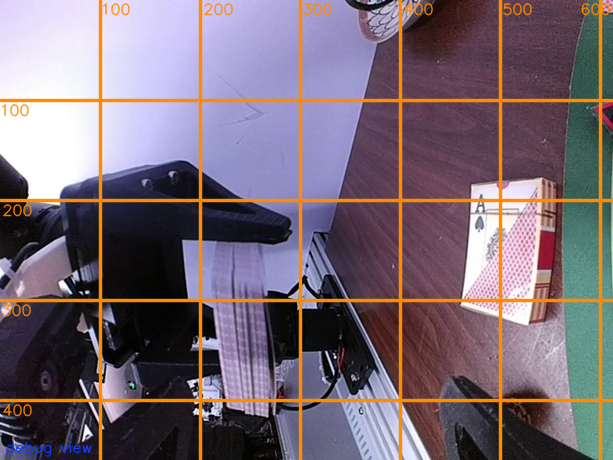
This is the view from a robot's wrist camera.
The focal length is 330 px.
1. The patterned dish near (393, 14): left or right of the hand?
Right
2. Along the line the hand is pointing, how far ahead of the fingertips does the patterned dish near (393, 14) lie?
~38.0 centimetres
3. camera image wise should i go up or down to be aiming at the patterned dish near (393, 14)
Up
